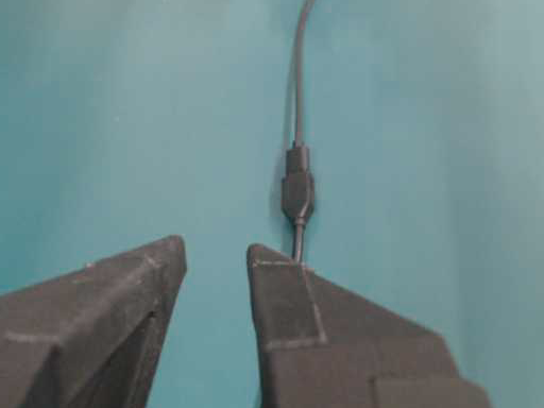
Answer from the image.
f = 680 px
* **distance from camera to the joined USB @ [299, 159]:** 37.7 cm
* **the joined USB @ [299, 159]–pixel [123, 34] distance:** 16.0 cm
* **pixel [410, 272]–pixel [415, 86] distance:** 13.0 cm
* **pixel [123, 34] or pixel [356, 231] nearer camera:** Pixel [356, 231]
